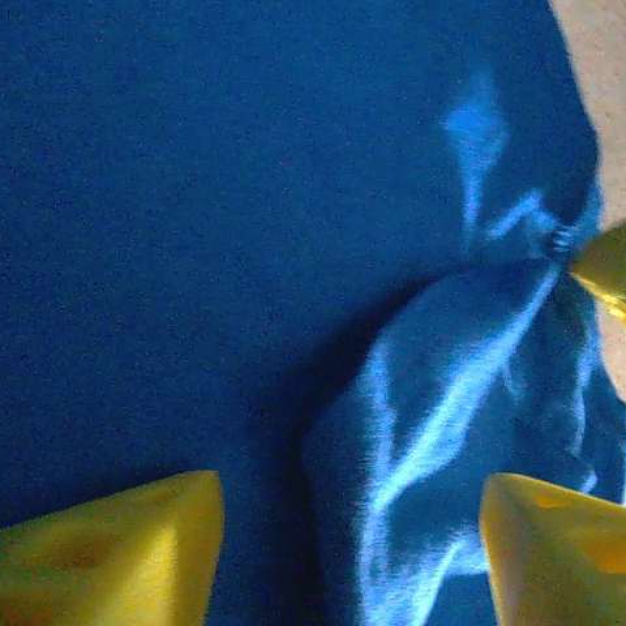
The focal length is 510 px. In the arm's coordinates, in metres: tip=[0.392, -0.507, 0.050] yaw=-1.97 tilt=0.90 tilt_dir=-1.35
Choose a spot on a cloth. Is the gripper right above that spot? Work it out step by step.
Cloth: pixel (256, 241)
Spot straight below the gripper: (266, 467)
Gap right in the picture ≈ -0.004 m
Gap up in the picture ≈ 0.050 m
Picture right, in the arm's axes = (cos(yaw), sin(yaw)) = (cos(-1.97), sin(-1.97)) = (-0.389, -0.921)
Picture up, in the arm's axes = (-sin(yaw), cos(yaw)) = (0.921, -0.389)
Move = gap right × picture right + gap up × picture up = -0.004 × (-0.389, -0.921) + 0.050 × (0.921, -0.389) = (0.048, -0.016) m
Target = tip + move = (0.392, -0.507) + (0.048, -0.016) = (0.440, -0.523) m
Distance to move = √(0.048² + (-0.016)²) = 0.051 m
Lined up (within 0.02 m)? 0.051 ≥ 0.02, so no
